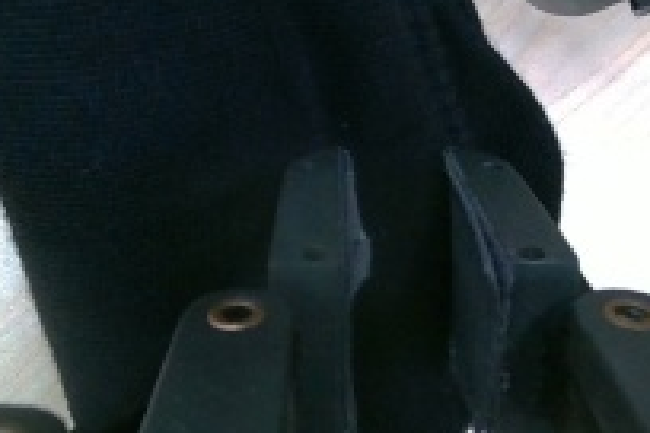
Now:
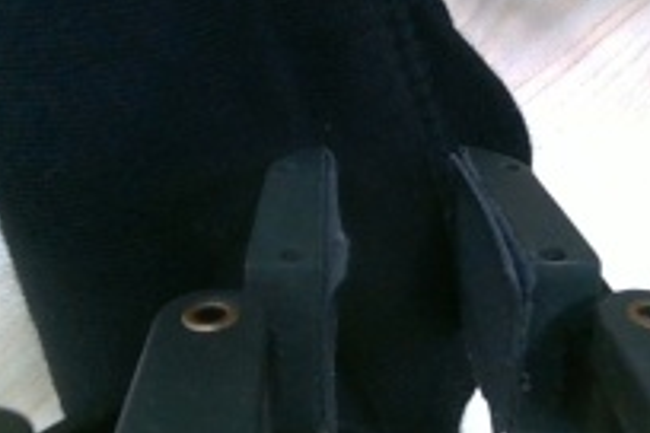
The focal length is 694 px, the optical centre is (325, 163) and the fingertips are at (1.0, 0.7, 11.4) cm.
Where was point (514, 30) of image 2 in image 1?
[553, 46]
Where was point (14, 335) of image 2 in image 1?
[27, 358]
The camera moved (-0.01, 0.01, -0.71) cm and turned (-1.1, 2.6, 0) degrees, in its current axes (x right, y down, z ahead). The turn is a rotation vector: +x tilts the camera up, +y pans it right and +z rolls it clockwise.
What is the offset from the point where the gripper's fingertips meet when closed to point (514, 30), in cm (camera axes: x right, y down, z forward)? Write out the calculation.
Same point in image 1: (553, 46)
Lens distortion: small
Corrected for the turn = (553, 46) rotated by (1.1, -2.6, 0) degrees = (519, 34)
Parallax in x = 519 - 514 = 5 px, too small to triangulate
Depth by eye ~ 15.6 cm
Right of the camera = (x - centre x) * depth / focal length = (514 - 325) * 15.6 / 694 = 4.2 cm
Down from the camera = (y - centre y) * depth / focal length = (30 - 163) * 15.6 / 694 = -3.0 cm
From the fingertips = (right, down, depth) - fingertips = (4.2, -3.0, 15.6) - (1.0, 0.7, 11.4) = (3.2, -3.7, 4.2) cm
Would the fingertips close on that exact spot? no
